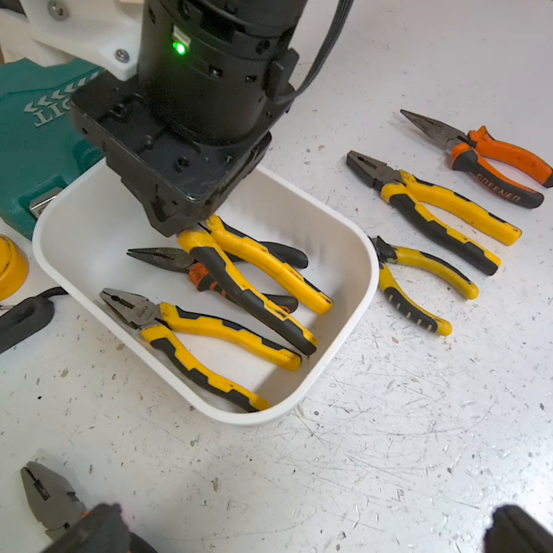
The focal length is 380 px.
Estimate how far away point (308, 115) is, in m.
0.428
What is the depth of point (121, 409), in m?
0.288
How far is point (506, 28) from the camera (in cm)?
49.6
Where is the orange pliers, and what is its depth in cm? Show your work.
Position in the image: (474, 146)
Edge pixels: (464, 171), (487, 131)
Apparent size = √((487 - 464)² + (171 - 131)²) = 46 px
Actual size ≈ 4.5 cm
Depth = focal length · actual size / apparent size = 380 · 4.5 / 46 = 37.2 cm
